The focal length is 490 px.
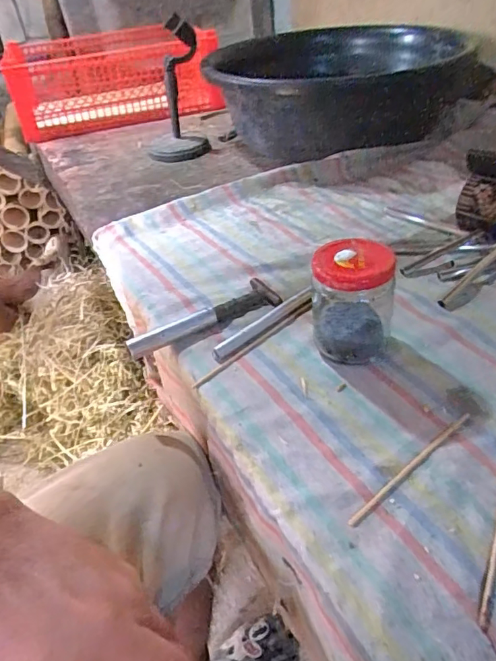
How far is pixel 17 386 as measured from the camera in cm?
109.3

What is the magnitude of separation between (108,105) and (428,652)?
1120mm

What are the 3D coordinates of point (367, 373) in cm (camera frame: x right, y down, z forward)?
(10.1, 3.6, 41.6)

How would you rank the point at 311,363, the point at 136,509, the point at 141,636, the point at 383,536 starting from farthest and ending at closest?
the point at 311,363
the point at 136,509
the point at 383,536
the point at 141,636

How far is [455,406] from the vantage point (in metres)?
0.382

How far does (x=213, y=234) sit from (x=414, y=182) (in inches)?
11.69

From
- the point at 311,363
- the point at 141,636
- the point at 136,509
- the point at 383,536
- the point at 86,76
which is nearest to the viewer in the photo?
the point at 141,636

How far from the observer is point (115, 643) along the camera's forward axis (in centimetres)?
20.3

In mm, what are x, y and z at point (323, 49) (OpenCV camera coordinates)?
(135, -505, 883)

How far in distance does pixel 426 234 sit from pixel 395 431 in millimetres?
296

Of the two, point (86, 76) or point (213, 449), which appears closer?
point (213, 449)

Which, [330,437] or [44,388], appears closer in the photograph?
[330,437]

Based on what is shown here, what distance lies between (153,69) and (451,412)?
0.958 m

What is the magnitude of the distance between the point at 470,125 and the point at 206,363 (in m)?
0.579

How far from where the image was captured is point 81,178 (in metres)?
0.850

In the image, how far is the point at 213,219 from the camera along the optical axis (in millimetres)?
669

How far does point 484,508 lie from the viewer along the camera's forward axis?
0.316 m

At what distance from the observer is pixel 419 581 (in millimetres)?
287

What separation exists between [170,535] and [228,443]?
91 mm

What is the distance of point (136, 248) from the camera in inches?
24.83

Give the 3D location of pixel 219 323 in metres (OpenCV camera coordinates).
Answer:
(-0.028, -0.007, 0.485)

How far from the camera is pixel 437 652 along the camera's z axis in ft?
0.850
